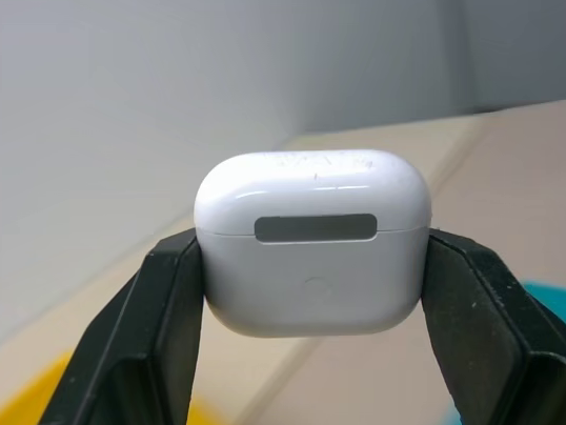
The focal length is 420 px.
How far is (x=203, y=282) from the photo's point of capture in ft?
0.297

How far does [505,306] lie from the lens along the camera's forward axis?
6.6cm

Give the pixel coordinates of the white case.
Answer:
[312, 244]

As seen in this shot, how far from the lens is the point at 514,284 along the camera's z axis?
7.0 centimetres

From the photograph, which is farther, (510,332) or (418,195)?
(418,195)

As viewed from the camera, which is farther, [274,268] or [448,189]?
[448,189]

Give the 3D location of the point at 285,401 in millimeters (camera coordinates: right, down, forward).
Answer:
(2, 131, 284)

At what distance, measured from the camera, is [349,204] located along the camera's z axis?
0.083m

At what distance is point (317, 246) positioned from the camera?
0.085 meters

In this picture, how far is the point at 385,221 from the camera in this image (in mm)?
84

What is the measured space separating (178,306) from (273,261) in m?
0.024

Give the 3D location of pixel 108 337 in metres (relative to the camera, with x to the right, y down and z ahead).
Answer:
(-0.026, 0.019, 0.061)

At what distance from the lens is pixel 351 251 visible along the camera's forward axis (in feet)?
0.280

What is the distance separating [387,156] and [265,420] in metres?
0.242

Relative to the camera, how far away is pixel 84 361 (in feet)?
0.194

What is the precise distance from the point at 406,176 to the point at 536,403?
44 millimetres

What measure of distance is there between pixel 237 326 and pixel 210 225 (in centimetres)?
2.5

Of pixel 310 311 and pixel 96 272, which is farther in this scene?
pixel 96 272
